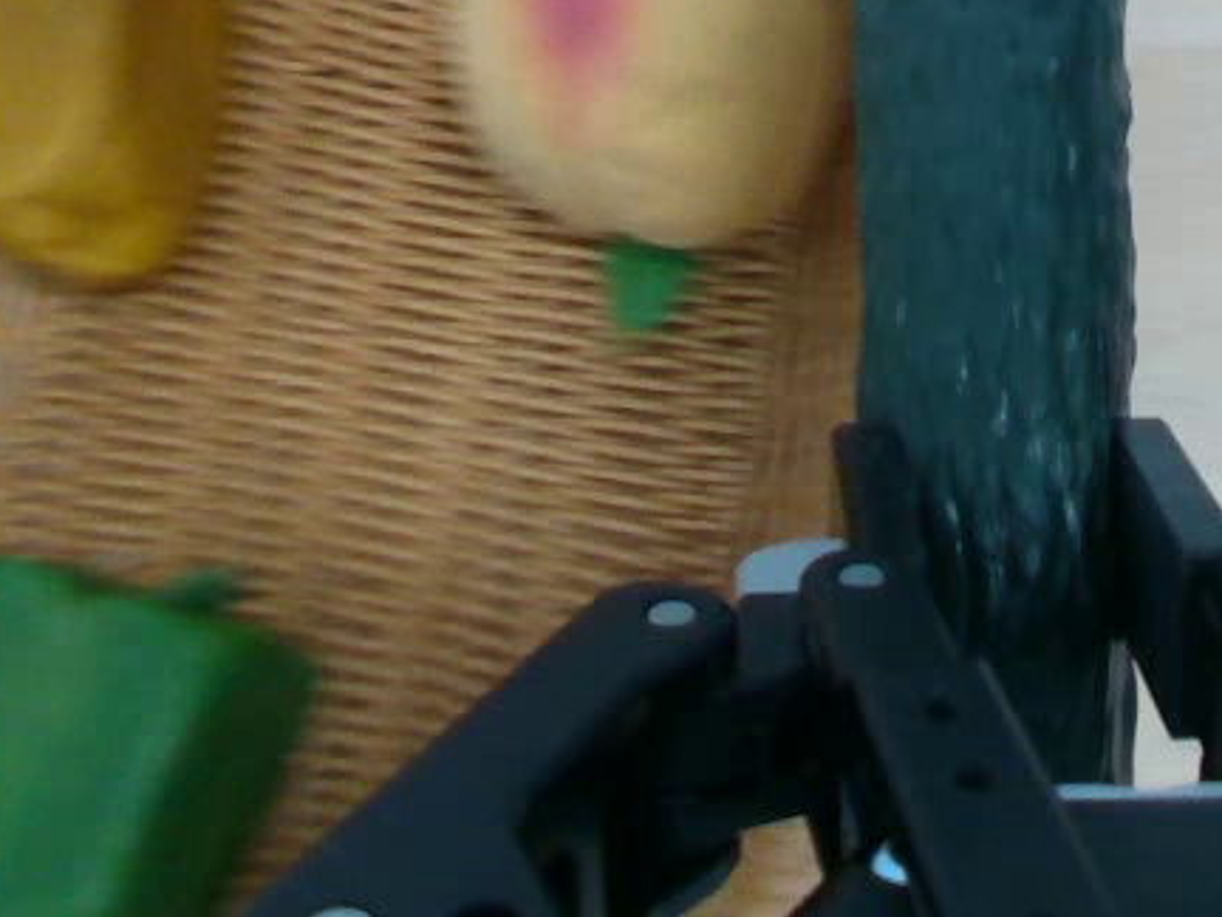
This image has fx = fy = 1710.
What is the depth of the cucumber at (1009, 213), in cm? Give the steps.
Real size ≈ 3.0 cm
Opposite edges: (864, 216), (1130, 212)
Size in pixels = √((1130 − 864)² + (216 − 212)²) = 266 px
Depth = focal length × real size / size in pixels = 1710 × 3.0 / 266 = 19.3 cm
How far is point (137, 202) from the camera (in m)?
0.377
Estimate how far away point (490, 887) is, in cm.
10.9
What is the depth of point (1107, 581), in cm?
18.4
